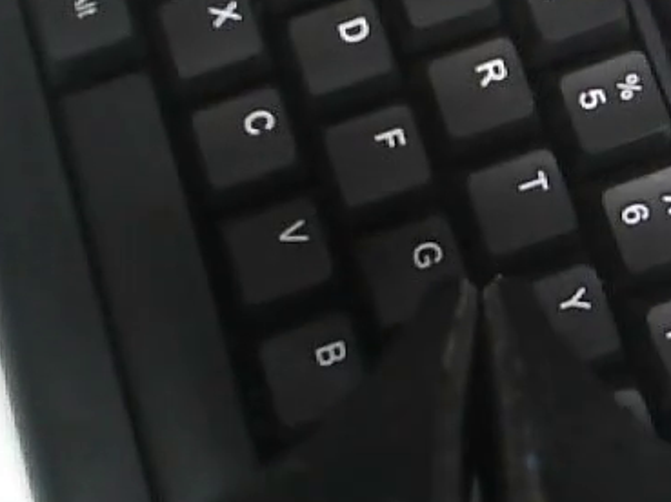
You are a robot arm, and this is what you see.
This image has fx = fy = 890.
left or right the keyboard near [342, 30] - left
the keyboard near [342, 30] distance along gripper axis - 0.041 metres
